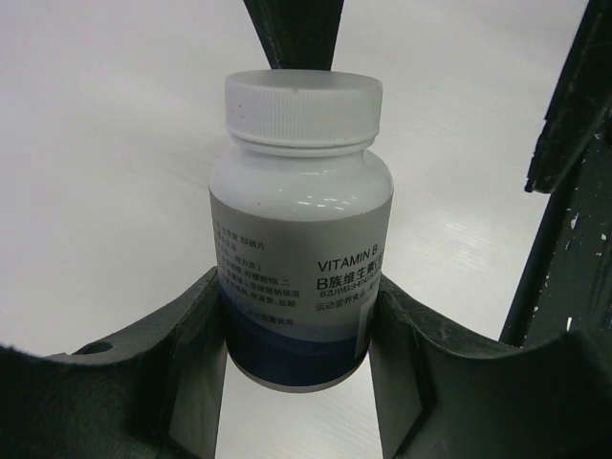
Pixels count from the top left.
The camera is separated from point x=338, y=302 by 0.099 m.
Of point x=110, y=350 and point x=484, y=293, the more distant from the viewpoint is point x=484, y=293.
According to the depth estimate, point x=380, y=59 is 0.381 m from the camera.
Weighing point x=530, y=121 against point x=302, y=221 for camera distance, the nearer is point x=302, y=221.
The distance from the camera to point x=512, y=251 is 0.335 m.
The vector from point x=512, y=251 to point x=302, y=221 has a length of 0.312 m.
